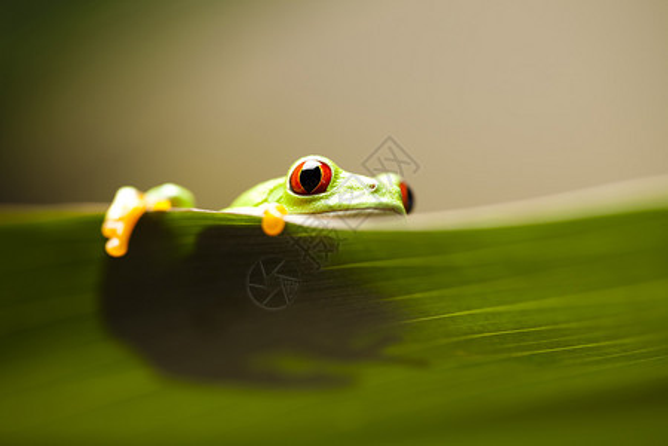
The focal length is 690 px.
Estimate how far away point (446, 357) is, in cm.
7.6
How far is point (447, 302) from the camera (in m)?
0.074
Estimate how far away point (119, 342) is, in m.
0.072
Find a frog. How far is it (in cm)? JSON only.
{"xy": [272, 199], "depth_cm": 12.5}
